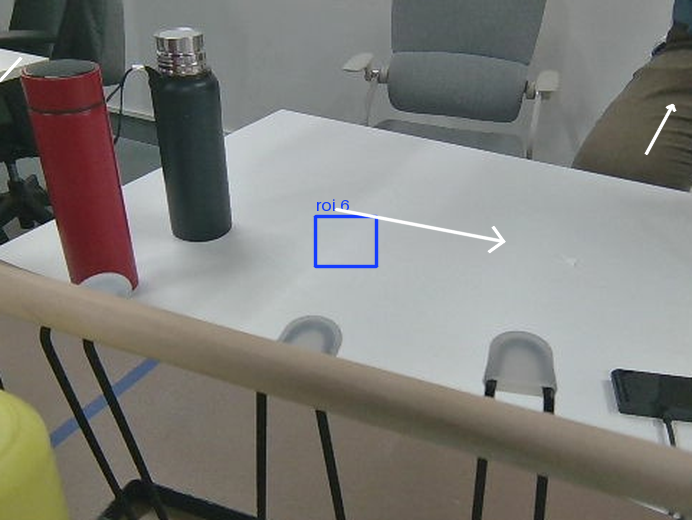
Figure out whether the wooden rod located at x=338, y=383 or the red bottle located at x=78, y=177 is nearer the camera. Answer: wooden rod
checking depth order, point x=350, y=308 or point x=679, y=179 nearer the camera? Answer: point x=350, y=308
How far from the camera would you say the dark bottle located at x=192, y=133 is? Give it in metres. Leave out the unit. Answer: 0.717
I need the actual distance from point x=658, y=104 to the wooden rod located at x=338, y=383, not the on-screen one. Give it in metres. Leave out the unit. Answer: 1.051
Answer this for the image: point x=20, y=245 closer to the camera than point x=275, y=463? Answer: No
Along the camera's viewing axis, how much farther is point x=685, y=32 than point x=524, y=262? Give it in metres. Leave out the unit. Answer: 0.407
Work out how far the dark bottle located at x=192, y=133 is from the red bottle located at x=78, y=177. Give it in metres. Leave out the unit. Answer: 0.147
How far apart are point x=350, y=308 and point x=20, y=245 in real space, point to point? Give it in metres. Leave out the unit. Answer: 0.392
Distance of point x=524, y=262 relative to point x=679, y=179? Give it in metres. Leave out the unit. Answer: 0.448
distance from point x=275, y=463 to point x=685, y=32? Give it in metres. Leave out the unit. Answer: 1.134
